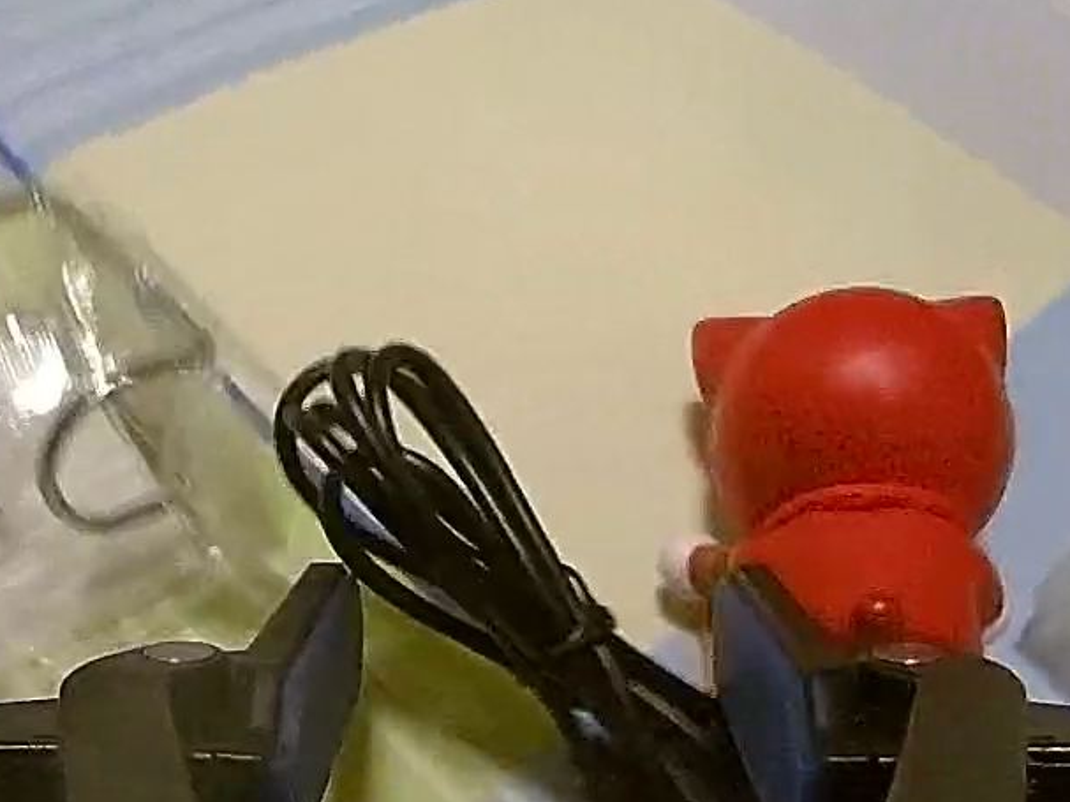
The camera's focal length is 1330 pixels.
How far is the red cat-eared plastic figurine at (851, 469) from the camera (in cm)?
18.7
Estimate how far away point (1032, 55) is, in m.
0.33
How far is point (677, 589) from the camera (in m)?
0.19
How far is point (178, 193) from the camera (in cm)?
23.1
